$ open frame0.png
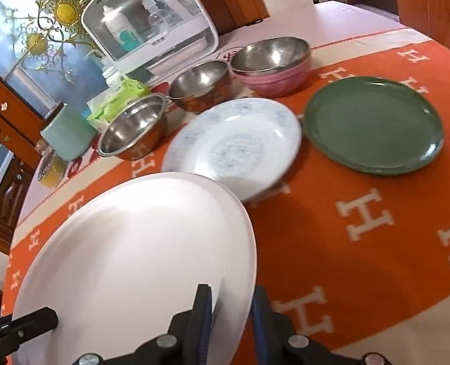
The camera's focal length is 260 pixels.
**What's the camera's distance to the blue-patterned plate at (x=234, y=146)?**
33.2 cm.

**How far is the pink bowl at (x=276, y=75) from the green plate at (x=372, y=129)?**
13.9 cm.

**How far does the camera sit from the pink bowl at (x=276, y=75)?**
31.3 cm.

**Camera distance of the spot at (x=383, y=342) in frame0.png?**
14.4 cm.

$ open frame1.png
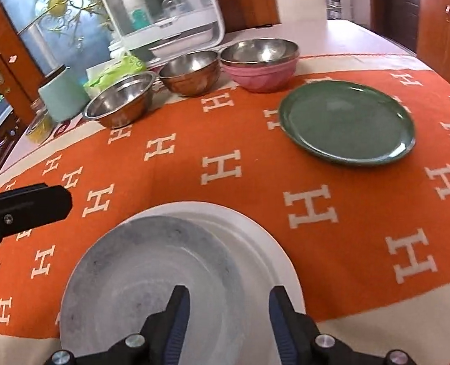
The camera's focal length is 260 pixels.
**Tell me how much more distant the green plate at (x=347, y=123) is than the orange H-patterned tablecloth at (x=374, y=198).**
6.6 cm.

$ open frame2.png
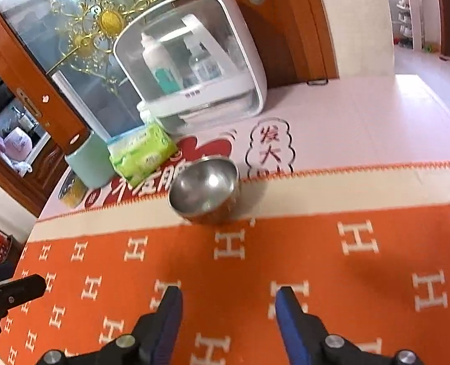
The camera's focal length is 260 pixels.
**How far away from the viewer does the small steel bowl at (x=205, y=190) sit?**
38.6 cm.

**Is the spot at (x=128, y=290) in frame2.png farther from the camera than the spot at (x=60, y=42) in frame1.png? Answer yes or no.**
No.

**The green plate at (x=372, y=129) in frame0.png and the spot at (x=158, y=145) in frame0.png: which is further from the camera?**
The spot at (x=158, y=145) in frame0.png.

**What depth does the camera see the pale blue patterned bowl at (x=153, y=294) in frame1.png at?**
20.5 cm.

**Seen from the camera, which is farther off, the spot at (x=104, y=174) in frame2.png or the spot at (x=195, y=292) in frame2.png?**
The spot at (x=104, y=174) in frame2.png.

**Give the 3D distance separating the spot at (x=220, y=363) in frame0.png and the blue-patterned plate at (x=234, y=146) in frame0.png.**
27.2 cm.

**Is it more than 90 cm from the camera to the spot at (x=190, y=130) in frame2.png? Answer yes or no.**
No.

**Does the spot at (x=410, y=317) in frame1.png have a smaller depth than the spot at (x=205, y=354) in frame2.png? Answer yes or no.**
Yes.

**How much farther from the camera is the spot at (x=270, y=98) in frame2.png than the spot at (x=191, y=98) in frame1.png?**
14.7 cm.

